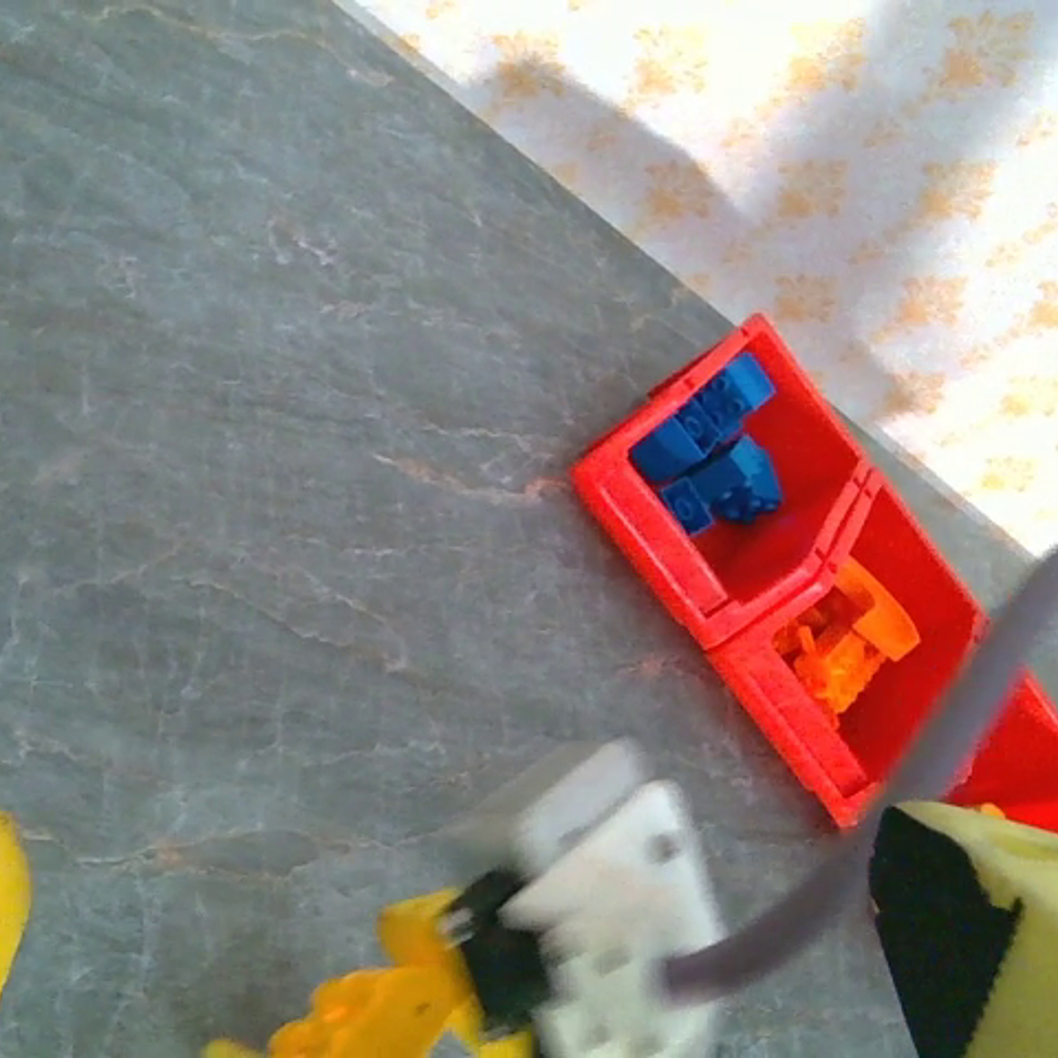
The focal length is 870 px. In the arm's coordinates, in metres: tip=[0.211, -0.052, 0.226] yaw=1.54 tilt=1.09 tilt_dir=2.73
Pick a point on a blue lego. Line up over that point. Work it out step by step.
Blue lego: pixel (691, 508)
Where the gripper would land: (15, 955)
Error right in the picture ≈ 0.307 m
Error up in the picture ≈ 0.241 m
Picture right, in the arm's axes = (cos(yaw), sin(yaw)) = (cos(1.54), sin(1.54)) = (0.031, 1.000)
Picture up, in the arm's axes = (-sin(yaw), cos(yaw)) = (-1.000, 0.031)
Move = error right × picture right + error up × picture up = 0.307 × (0.031, 1.000) + 0.241 × (-1.000, 0.031) = (-0.231, 0.314) m
Goal = tip + move = (0.211, -0.052) + (-0.231, 0.314) = (-0.020, 0.262) m
Distance to move = √((-0.231)² + 0.314²) = 0.390 m
Lined up to begin with (within 0.02 m)? 0.390 ≥ 0.02, so no
